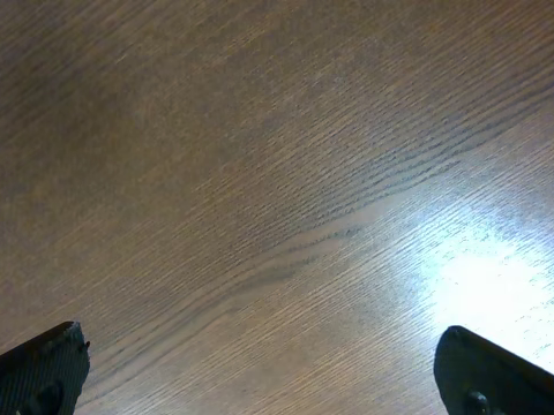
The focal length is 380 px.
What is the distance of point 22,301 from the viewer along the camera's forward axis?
0.240 metres

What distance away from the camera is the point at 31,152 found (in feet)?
0.730

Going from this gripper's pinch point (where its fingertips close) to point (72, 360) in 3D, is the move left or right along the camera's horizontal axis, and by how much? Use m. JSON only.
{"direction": "left", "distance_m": 0.044}

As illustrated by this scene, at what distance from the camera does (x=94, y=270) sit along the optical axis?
23.9cm

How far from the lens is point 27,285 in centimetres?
23.8

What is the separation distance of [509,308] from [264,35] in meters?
0.247

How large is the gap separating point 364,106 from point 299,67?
1.83 inches

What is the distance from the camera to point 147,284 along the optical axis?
9.60 inches

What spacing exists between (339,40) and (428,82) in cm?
6.1

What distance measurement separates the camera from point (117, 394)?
25.8 centimetres

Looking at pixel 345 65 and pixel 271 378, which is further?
pixel 271 378

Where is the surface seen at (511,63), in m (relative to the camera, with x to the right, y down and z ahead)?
(0.145, -0.089, 0.235)

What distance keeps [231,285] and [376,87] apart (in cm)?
15.6

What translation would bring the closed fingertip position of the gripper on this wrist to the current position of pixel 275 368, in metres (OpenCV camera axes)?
(0.003, 0.078, 0.168)

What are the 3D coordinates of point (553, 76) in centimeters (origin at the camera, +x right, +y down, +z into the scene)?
(17.3, -8.2, 23.9)

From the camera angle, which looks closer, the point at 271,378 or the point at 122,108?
the point at 122,108

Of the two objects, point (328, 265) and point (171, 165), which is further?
point (328, 265)

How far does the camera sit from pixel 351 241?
0.249 metres

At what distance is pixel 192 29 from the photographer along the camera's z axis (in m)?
0.217

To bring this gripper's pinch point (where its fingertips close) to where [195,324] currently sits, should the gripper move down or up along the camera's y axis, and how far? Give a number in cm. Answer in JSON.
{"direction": "down", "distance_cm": 4.5}

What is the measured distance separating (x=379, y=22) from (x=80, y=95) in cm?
18.4

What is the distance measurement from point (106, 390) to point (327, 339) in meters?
0.158

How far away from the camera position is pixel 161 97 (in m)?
0.223

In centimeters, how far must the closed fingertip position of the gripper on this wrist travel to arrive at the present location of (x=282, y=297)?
16.0

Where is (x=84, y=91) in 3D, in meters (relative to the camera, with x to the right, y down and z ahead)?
(-0.115, -0.070, 0.219)
